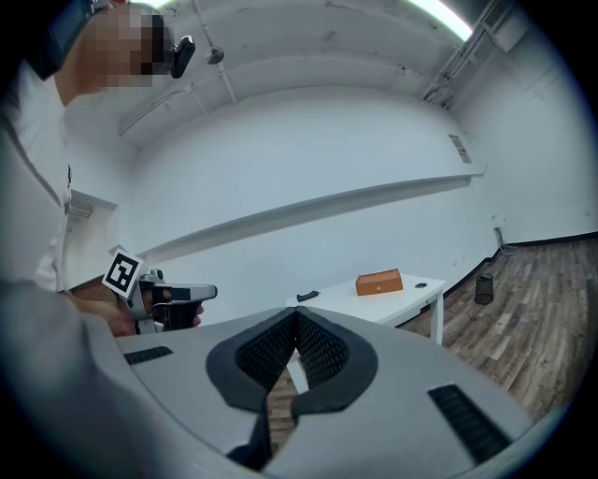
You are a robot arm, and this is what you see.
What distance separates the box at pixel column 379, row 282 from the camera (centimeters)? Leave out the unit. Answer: 65.8
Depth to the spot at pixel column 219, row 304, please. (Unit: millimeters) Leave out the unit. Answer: 1226
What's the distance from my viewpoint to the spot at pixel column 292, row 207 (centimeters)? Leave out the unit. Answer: 125.4
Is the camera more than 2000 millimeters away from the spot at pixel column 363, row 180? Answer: no
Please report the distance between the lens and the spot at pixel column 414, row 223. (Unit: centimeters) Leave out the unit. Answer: 130.9
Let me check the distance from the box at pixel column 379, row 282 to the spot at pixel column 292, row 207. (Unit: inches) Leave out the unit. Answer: 36.0
